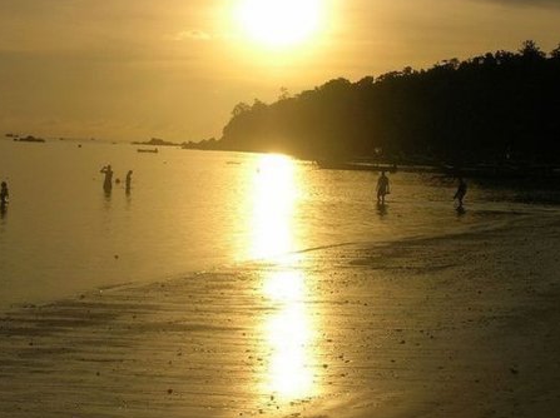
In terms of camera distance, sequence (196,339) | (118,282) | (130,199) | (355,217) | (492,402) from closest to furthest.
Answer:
1. (492,402)
2. (196,339)
3. (118,282)
4. (355,217)
5. (130,199)

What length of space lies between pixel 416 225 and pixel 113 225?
16.2 metres

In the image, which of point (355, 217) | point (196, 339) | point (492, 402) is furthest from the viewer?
point (355, 217)

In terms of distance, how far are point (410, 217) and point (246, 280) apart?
29458 millimetres

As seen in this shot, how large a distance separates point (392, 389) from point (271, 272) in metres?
15.1

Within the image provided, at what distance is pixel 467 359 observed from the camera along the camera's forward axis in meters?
13.7

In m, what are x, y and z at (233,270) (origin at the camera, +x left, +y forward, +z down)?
(1.40, 27.87, 1.88)

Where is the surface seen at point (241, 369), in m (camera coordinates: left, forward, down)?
(0.57, 13.59, 2.37)

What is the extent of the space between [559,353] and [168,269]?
17463mm

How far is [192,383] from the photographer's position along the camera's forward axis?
12.8 metres

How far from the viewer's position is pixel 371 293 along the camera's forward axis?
21.4 metres

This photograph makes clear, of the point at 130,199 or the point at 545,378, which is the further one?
the point at 130,199

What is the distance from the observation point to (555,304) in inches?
732

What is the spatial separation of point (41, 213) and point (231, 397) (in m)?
48.0

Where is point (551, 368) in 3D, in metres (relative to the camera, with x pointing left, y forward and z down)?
(-3.83, 12.93, 2.25)

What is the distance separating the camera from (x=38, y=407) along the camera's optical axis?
1166 centimetres

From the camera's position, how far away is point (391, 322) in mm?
17318

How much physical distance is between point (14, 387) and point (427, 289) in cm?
1149

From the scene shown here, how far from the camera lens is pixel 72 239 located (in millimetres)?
41239

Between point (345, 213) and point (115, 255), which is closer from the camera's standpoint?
point (115, 255)

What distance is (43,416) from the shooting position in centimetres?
1125

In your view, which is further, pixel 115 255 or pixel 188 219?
pixel 188 219

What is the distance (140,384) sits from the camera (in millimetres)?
12794
